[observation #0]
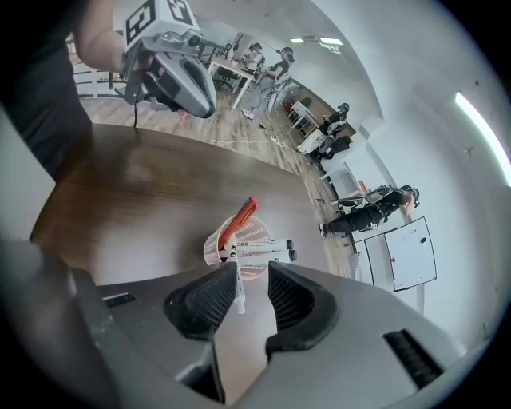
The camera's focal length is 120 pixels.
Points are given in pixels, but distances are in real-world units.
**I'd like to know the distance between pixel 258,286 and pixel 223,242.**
roughly 0.15 meters

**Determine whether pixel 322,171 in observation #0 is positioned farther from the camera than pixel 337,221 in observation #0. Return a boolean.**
true

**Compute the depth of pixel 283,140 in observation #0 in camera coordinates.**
roughly 2.55 meters

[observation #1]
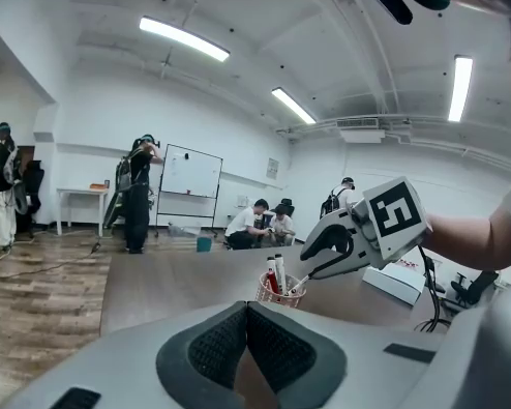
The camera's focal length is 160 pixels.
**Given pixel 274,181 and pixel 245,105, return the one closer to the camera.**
pixel 245,105

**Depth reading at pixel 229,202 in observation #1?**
roughly 3.71 meters

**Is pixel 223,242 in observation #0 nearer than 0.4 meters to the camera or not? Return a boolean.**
true

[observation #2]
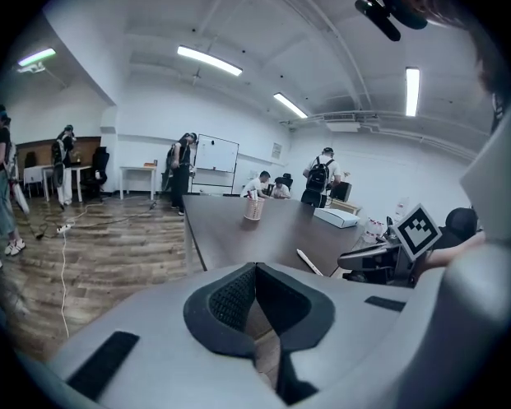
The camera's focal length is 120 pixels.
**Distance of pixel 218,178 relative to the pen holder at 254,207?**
roughly 3.21 meters

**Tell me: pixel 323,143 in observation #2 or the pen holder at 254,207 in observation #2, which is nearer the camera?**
the pen holder at 254,207 in observation #2

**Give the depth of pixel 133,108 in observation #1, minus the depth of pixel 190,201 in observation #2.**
1.47 meters

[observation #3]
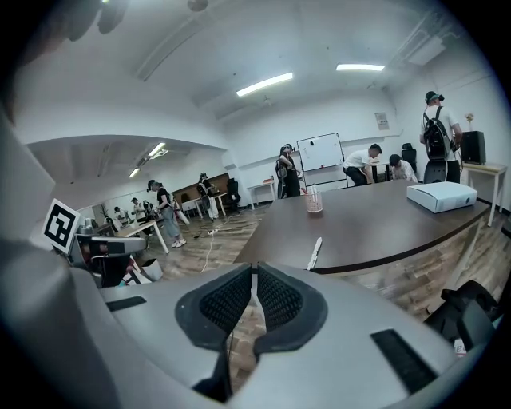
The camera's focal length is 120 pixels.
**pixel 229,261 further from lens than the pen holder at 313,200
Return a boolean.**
true

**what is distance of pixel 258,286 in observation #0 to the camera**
roughly 0.23 meters

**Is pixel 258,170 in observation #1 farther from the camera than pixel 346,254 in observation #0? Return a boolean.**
true

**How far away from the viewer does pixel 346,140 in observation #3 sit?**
roughly 2.65 meters

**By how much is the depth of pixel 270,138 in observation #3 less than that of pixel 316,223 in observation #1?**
0.68 meters

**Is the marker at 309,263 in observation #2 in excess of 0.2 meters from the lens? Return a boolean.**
true

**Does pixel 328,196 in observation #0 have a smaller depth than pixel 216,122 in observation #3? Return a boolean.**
true

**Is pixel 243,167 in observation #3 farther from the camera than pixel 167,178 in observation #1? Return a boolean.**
true

